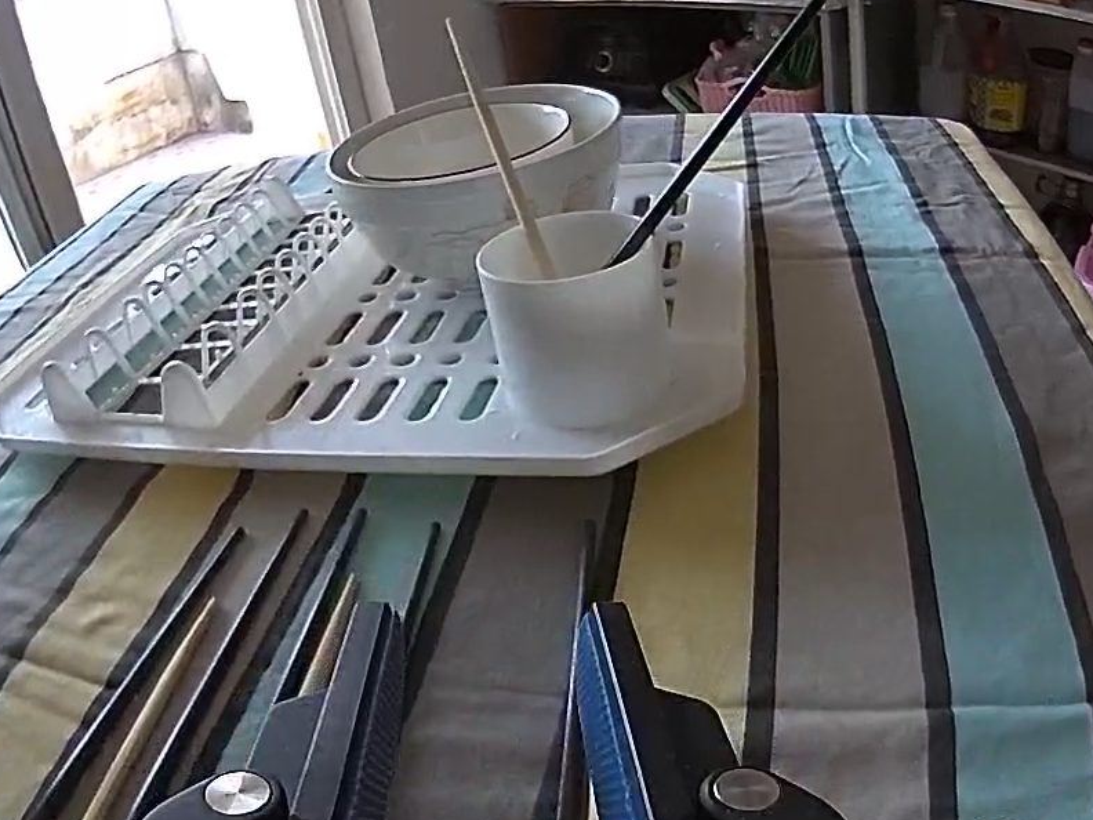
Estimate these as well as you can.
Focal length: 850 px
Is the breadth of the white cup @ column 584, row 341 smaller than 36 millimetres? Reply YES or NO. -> NO
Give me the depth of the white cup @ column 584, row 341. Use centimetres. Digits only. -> 29.5
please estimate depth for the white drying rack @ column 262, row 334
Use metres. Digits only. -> 0.406
